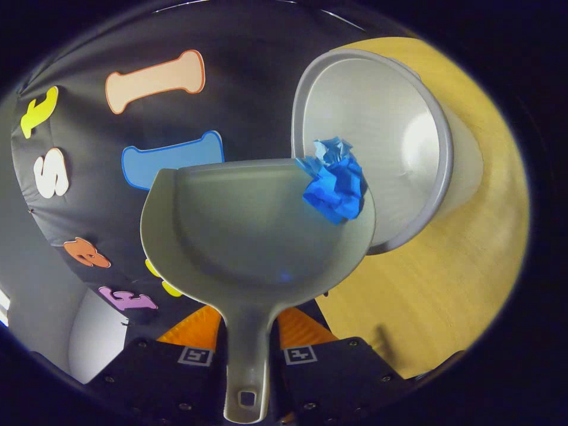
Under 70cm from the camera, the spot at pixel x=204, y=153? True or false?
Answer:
true
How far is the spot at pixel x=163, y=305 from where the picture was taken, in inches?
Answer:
26.5in, roughly.
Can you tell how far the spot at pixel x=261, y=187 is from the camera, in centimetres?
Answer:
Roughly 17.8cm from the viewpoint.
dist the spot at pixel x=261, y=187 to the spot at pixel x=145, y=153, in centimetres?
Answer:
The distance is about 46.6cm.
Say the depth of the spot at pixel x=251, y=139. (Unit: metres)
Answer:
I'd estimate 0.510m.
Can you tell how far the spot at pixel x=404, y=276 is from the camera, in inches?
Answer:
I'd estimate 13.3in.
